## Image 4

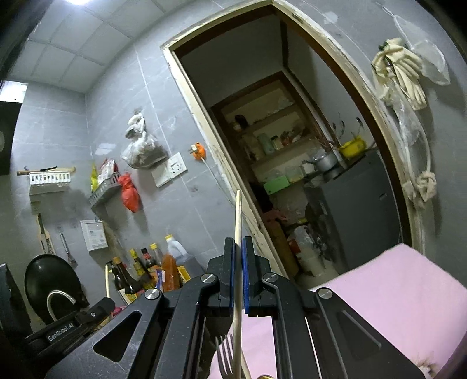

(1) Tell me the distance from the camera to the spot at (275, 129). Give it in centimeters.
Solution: 189 centimetres
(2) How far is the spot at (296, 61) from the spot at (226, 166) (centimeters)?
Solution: 137 centimetres
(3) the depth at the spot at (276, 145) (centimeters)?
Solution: 186 centimetres
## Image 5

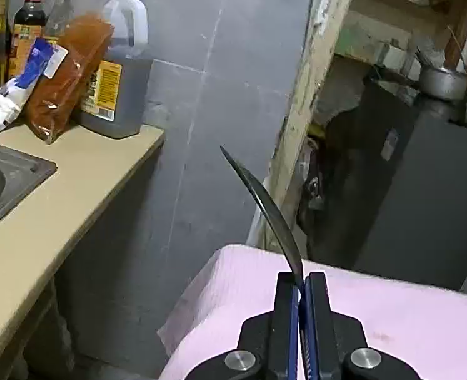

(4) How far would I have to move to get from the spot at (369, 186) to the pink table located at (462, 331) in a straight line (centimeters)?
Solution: 88 centimetres
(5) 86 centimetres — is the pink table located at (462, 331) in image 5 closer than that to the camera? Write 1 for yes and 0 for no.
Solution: 1
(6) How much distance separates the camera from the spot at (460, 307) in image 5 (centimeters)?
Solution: 41 centimetres
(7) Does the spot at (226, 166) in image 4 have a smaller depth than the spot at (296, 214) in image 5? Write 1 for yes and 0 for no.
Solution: 1
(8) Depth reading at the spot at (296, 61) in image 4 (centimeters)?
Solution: 121 centimetres
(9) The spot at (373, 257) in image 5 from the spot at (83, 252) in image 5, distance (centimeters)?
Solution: 88 centimetres
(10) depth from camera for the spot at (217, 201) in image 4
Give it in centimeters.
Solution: 70 centimetres
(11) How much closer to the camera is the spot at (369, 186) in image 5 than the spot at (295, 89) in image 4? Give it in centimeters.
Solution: 41 centimetres
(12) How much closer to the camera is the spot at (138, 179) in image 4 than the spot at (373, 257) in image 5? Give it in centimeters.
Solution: 41 centimetres
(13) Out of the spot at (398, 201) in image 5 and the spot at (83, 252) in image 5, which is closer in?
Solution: the spot at (83, 252) in image 5
